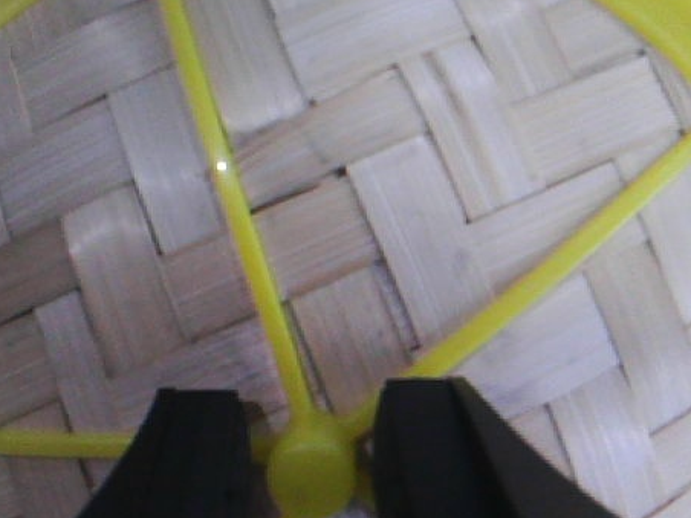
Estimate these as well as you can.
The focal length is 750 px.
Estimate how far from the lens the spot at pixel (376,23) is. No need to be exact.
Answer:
That's 14 cm.
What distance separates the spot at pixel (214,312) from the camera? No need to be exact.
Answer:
Looks like 13 cm.
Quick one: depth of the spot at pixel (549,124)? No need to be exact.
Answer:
14 cm from the camera.
